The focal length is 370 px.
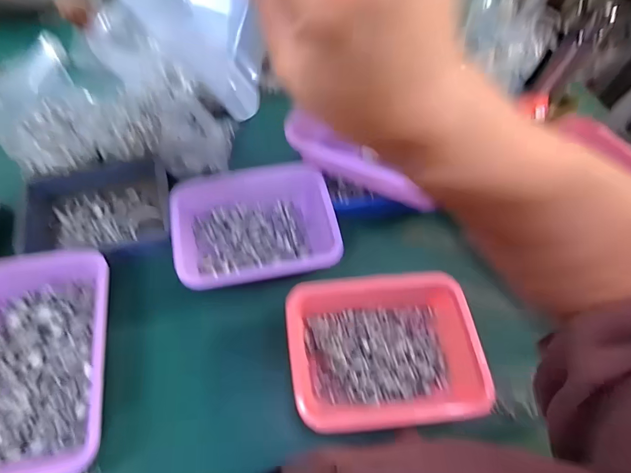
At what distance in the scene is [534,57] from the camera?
2.694ft

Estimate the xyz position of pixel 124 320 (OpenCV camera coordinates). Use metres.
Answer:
(-0.299, 0.132, 0.558)

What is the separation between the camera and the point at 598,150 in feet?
2.347

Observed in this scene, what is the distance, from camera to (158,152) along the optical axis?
64.7 cm

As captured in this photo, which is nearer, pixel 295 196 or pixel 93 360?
pixel 93 360

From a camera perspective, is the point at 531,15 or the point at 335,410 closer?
the point at 335,410

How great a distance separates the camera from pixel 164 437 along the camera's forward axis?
1.790ft

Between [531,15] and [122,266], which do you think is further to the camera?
[531,15]

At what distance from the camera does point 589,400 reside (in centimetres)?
21.0

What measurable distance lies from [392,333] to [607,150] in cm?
51.7

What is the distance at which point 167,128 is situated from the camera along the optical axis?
25.94 inches

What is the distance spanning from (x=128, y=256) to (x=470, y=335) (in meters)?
0.528

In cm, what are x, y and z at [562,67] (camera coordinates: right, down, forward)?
(44.6, -30.7, 71.4)

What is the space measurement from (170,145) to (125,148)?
7.8cm

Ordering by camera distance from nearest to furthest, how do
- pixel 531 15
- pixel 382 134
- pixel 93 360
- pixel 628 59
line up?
pixel 382 134 → pixel 93 360 → pixel 531 15 → pixel 628 59

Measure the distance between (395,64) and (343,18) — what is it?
0.085 feet

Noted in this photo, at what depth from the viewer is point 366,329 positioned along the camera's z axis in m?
0.585

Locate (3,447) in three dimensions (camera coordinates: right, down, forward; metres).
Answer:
(-0.416, 0.282, 0.462)

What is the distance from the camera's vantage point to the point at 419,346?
582 mm

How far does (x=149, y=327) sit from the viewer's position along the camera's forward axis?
0.575 metres

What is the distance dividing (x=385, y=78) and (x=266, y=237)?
539mm

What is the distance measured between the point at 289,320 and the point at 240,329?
0.135 m

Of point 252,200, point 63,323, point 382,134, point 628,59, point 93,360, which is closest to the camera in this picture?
point 382,134
